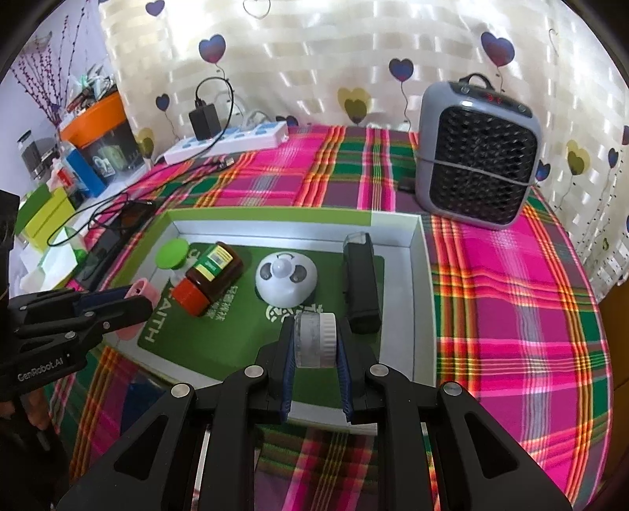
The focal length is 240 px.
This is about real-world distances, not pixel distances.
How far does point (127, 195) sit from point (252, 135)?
259mm

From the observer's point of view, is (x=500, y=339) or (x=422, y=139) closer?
(x=500, y=339)

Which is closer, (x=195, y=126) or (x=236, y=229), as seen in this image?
(x=236, y=229)

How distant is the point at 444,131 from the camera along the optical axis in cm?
14.8

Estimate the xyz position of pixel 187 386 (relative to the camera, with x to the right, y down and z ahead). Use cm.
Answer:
(-4.2, 4.2, 6.6)

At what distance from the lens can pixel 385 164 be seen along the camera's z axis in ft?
0.952

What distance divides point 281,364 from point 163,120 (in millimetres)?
599

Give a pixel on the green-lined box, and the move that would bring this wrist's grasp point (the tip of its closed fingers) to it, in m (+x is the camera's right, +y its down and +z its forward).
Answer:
[423,299], offset (0.067, -0.014, 0.009)

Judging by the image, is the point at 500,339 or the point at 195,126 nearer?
the point at 500,339

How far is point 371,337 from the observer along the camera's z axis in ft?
0.480

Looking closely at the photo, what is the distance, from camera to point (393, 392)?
65 millimetres

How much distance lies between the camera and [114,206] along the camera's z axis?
0.329 metres

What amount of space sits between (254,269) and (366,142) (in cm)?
27.9

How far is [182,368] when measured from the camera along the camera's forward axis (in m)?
0.143

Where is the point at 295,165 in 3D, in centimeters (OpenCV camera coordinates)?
(-2.3, -13.3, 30.9)

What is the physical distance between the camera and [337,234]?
194 mm

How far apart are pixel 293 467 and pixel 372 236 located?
0.174m

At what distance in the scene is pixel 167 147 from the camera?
1.503ft
